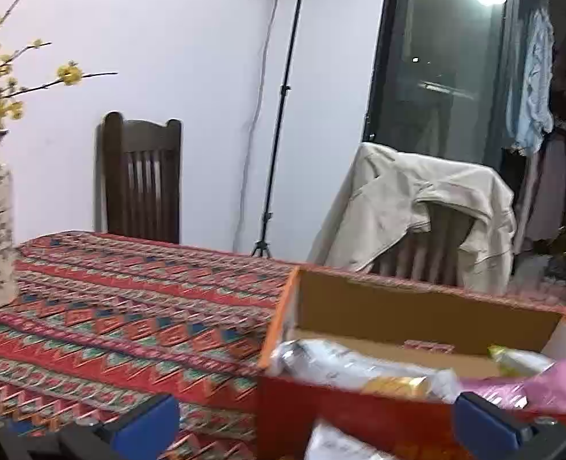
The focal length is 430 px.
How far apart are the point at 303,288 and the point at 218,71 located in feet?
3.97

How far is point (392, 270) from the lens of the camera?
128.6cm

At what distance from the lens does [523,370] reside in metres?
0.33

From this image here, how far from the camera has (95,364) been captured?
1.118 ft

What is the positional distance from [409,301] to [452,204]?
847mm

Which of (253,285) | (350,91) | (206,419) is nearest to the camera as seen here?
(206,419)

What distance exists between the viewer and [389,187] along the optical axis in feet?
4.03

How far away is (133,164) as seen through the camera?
95.5cm

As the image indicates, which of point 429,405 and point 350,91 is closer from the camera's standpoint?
point 429,405

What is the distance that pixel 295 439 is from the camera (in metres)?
0.24

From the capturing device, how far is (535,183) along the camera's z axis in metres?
2.98

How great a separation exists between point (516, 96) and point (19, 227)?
2.71m

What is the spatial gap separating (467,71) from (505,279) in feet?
4.16

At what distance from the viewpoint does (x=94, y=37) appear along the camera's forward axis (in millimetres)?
734

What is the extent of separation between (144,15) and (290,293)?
856 mm

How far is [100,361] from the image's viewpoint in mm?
347

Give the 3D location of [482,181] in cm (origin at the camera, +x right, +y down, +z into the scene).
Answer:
(59.5, -16.1, 119.4)

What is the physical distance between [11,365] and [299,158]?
169.9cm

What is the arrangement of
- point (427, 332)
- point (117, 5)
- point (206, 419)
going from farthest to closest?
point (117, 5) → point (427, 332) → point (206, 419)

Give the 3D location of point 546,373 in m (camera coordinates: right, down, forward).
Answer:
(0.213, 0.111, 0.286)

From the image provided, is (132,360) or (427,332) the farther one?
(427,332)

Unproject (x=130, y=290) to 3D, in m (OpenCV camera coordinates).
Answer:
(-0.194, 0.072, 0.519)
